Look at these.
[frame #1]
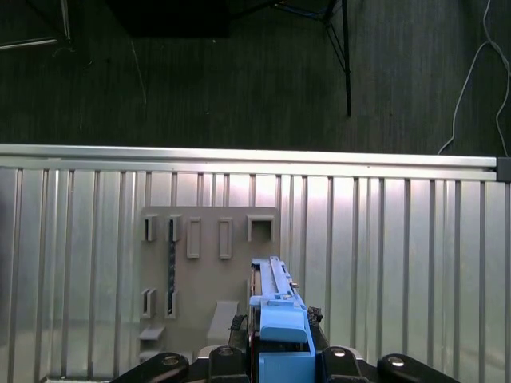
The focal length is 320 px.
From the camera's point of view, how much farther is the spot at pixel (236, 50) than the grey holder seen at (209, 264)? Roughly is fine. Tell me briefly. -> Around 82cm deeper.
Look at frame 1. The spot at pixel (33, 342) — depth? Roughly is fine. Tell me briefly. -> The depth is 47cm.
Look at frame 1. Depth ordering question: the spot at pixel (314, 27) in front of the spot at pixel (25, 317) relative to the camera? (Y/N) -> N
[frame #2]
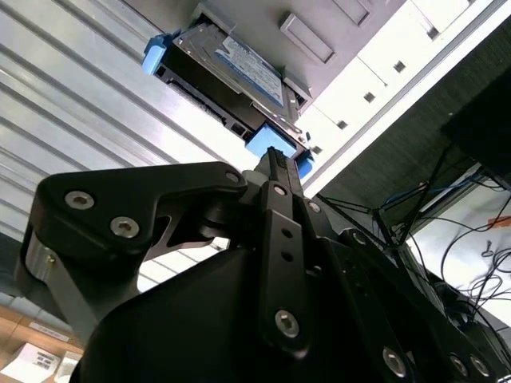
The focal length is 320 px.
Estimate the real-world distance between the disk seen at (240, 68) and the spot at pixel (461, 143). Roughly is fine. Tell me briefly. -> About 114cm apart.
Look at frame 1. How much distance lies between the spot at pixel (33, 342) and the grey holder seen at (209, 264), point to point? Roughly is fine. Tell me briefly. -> Somewhere around 29cm.
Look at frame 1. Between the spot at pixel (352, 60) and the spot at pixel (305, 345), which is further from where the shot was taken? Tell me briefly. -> It's the spot at pixel (352, 60).
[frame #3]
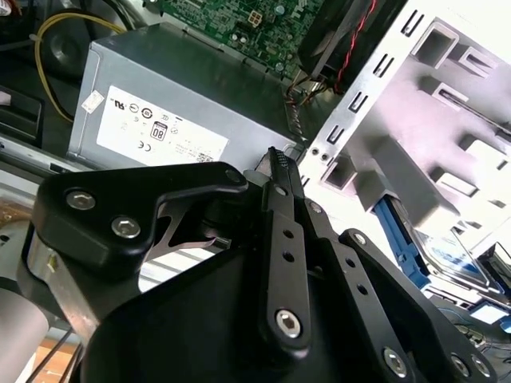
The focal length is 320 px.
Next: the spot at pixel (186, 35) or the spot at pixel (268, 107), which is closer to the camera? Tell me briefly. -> Should be the spot at pixel (268, 107).
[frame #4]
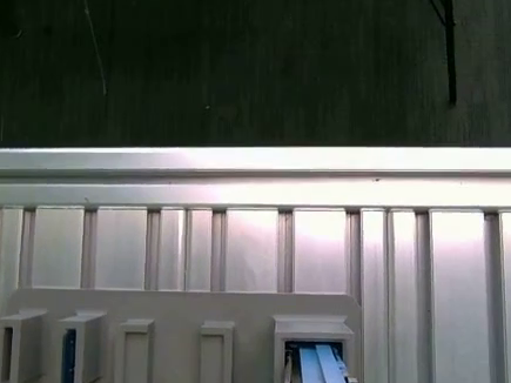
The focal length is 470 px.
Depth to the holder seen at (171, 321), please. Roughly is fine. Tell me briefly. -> 25cm or so.
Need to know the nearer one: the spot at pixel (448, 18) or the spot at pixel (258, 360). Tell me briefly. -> The spot at pixel (258, 360) is nearer the lens.
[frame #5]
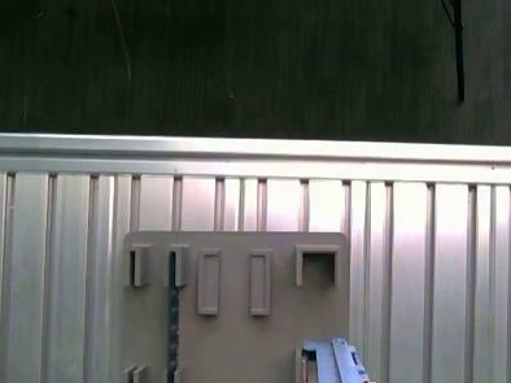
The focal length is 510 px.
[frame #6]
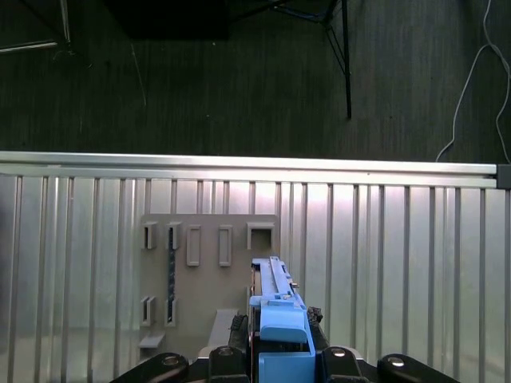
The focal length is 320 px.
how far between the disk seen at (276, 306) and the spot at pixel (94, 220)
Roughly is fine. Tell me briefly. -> Roughly 42cm.
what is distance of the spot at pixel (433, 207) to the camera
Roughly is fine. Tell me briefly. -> Depth: 48cm.
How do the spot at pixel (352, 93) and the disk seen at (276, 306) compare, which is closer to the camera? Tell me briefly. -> Going with the disk seen at (276, 306).
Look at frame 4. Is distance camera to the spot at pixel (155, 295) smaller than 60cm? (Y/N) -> Y
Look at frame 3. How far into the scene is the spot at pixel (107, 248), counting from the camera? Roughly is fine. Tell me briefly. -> Its depth is about 7cm.
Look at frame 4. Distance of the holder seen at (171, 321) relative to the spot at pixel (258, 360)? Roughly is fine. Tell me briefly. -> roughly 5cm
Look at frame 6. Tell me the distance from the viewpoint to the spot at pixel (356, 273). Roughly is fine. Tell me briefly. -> 48cm.
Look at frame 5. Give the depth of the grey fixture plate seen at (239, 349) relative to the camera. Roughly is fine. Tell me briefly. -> Depth: 46cm.
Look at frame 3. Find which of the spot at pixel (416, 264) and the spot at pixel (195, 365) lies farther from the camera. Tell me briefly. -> The spot at pixel (416, 264) is farther.
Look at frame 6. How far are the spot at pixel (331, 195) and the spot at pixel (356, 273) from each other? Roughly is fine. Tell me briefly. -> Just about 13cm.
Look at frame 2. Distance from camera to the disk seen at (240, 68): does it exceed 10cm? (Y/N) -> Y
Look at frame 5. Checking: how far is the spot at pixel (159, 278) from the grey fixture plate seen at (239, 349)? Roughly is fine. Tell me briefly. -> Roughly 10cm.
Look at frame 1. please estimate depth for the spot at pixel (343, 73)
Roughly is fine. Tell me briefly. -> Looks like 129cm.
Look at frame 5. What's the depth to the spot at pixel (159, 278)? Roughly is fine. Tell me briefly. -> About 47cm from the camera.
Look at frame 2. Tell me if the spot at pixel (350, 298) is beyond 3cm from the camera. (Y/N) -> Y
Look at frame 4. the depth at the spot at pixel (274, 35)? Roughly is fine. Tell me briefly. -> That's 104cm.
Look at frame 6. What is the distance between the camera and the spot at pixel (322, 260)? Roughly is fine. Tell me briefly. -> Roughly 48cm from the viewpoint.
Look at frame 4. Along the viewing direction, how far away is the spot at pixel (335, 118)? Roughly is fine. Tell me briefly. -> That's 102cm.
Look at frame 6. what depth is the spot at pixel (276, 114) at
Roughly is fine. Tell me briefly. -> 128cm from the camera.
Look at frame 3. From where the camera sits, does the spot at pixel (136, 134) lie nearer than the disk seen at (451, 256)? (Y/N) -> Y
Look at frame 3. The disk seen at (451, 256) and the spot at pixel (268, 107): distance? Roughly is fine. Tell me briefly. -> Just about 23cm.
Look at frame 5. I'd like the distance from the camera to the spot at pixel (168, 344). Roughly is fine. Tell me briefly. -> Approximately 46cm.
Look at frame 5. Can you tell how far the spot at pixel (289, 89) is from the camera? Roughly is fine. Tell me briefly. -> I'd estimate 130cm.
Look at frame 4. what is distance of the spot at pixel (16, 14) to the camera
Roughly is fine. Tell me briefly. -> Estimated at 107cm.
